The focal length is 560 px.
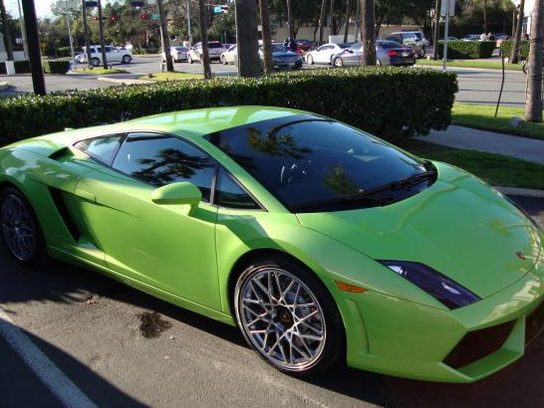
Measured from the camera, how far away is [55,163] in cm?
447

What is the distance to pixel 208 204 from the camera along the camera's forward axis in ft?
11.3

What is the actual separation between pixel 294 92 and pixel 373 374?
588 cm

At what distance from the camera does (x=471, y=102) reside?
52.8ft

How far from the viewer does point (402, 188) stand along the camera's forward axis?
11.8 ft

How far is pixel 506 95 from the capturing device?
17.8 meters

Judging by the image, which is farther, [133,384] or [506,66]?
[506,66]

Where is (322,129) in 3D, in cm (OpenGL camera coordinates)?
(37, 54, -415)

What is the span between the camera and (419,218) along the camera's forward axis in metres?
3.19

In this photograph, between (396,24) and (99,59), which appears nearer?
(99,59)

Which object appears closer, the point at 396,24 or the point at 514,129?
the point at 514,129

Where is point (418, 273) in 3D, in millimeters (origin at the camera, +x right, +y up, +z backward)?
(724, -341, -2774)

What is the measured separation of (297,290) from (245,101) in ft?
17.8

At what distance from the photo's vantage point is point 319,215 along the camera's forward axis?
10.3ft

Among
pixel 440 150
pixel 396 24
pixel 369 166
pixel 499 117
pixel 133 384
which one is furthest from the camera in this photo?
pixel 396 24

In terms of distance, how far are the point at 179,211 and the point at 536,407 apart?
2248mm

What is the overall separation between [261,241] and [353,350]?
761 mm

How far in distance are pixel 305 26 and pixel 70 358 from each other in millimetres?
79626

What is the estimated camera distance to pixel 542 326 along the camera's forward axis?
10.1 feet

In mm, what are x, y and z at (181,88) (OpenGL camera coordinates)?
(-1234, 1587, -7743)

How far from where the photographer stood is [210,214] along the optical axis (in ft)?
11.1

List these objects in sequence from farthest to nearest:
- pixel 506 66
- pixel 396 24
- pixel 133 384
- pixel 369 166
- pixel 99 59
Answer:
1. pixel 396 24
2. pixel 99 59
3. pixel 506 66
4. pixel 369 166
5. pixel 133 384

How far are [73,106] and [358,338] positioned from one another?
5.36m
